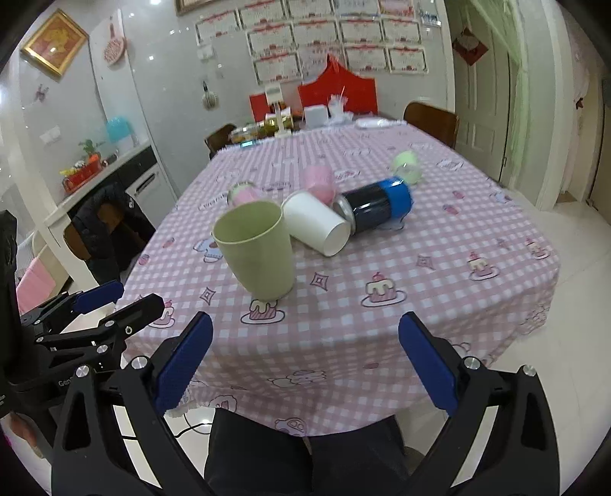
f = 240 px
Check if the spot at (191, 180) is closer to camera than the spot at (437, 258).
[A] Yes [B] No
B
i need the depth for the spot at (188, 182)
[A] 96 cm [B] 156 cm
B
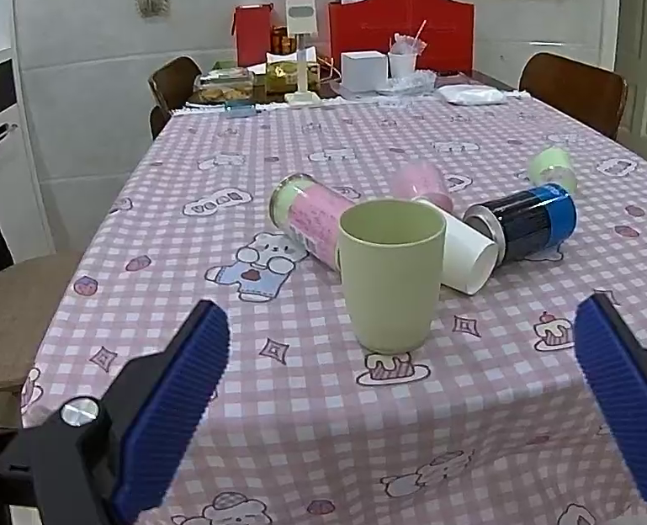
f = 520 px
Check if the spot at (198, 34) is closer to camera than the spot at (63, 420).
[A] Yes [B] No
B
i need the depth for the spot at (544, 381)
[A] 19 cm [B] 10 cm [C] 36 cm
C
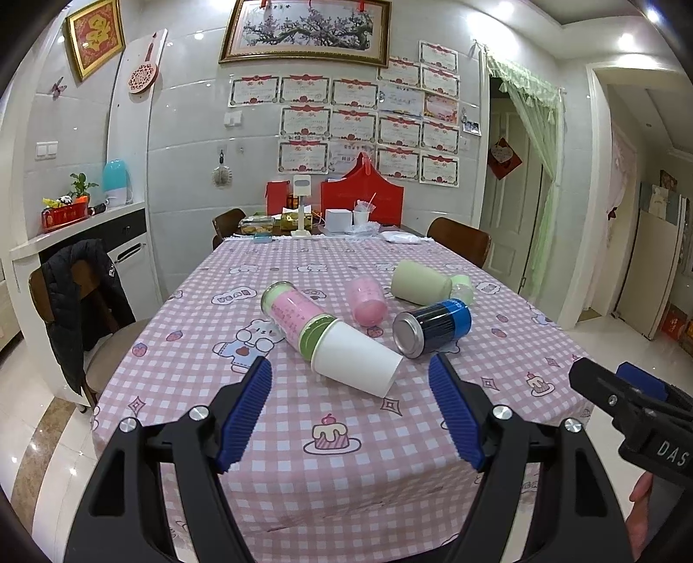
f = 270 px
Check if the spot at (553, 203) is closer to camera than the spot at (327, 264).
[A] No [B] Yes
A
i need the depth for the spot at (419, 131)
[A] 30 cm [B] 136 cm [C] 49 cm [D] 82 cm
B
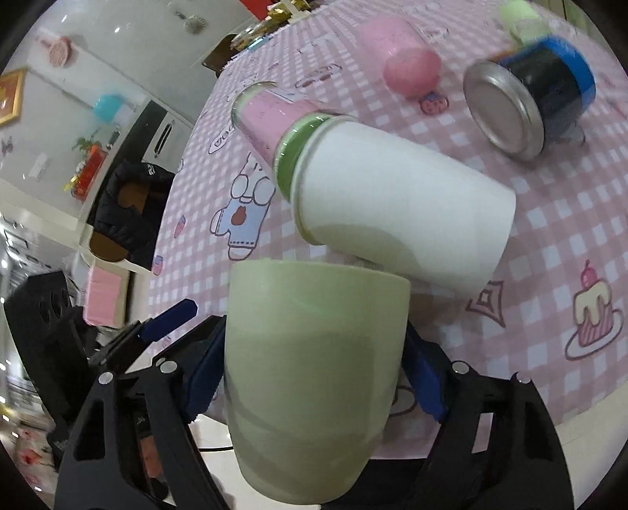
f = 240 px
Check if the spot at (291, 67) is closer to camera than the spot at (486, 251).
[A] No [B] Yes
A
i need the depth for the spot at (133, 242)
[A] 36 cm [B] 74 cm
B
